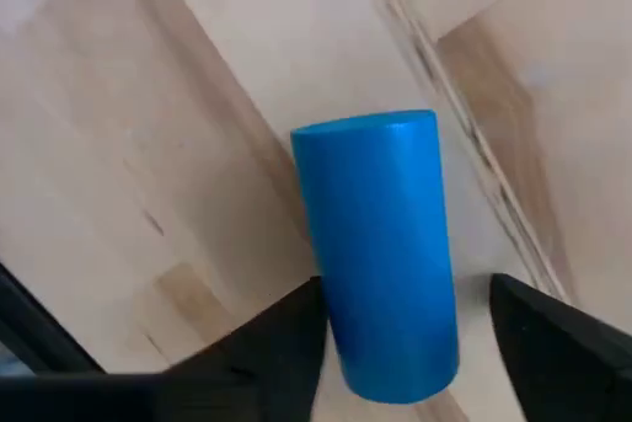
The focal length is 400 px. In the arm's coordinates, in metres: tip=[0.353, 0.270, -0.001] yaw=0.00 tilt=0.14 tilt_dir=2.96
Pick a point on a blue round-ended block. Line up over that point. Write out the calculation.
Blue round-ended block: pixel (381, 246)
Where the gripper would land: (415, 290)
Error right in the picture ≈ -0.006 m
Error up in the picture ≈ 0.022 m
Picture right, in the arm's axes = (cos(yaw), sin(yaw)) = (cos(0.00), sin(0.00)) = (1.000, 0.000)
Picture up, in the arm's axes = (-sin(yaw), cos(yaw)) = (0.000, 1.000)
Move = error right · picture right + error up · picture up = -0.006 · (1.000, 0.000) + 0.022 · (0.000, 1.000) = (-0.006, 0.022) m
Target = tip + move = (0.353, 0.270) + (-0.006, 0.022) = (0.347, 0.292) m
Length of the move = √((-0.006)² + 0.022²) = 0.023 m
Lined up already (within 0.02 m)? 0.023 ≥ 0.02, so no
